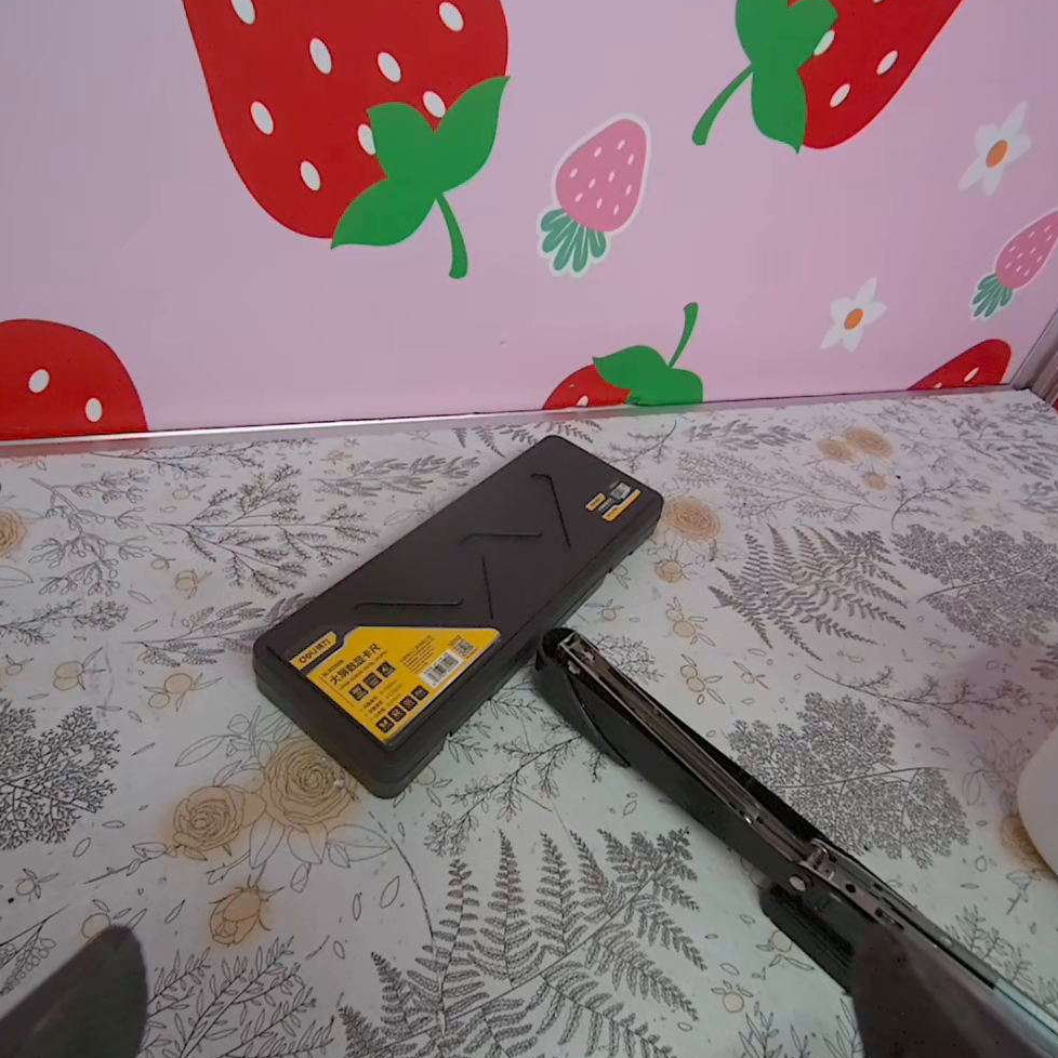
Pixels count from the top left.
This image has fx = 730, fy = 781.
[INFO] the black case seen at column 525, row 542 physical width: 9.1 centimetres.
[INFO] farther one between the black case seen at column 525, row 542 and the yellow label seen at column 387, row 669: The black case.
[INFO] Euclidean the black case seen at column 525, row 542–the yellow label seen at column 387, row 669: 11.2 centimetres.
